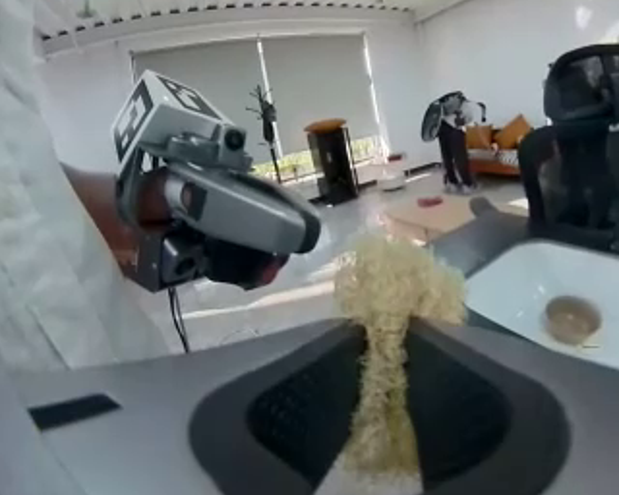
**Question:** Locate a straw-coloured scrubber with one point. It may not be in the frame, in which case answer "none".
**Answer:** 391,281

